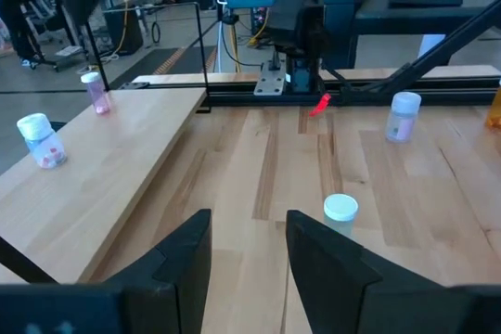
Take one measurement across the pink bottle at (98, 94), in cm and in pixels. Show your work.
Actual span ≈ 6.6 cm
Opposite edges: (88, 73), (107, 113)
Span in the image = √((107 - 88)² + (113 - 73)²) = 44 px
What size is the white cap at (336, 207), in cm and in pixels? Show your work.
Actual span ≈ 2.6 cm
Opposite edges: (324, 207), (358, 207)
Span in the image = 358 - 324 = 34 px
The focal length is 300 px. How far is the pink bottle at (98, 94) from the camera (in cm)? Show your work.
Distance from the camera = focal length × actual span / span in the image = 300 × 6.6 / 44 = 45.0 cm
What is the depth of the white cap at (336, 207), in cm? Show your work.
Distance from the camera = focal length × actual span / span in the image = 300 × 2.6 / 34 = 22.9 cm
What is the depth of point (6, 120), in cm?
273.1
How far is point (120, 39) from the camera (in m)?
3.859
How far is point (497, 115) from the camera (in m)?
0.402
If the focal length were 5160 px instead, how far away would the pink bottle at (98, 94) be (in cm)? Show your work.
Distance from the camera = focal length × actual span / span in the image = 5160 × 6.6 / 44 = 774.0 cm
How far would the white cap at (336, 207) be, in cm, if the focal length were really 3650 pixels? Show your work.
Distance from the camera = focal length × actual span / span in the image = 3650 × 2.6 / 34 = 279.1 cm
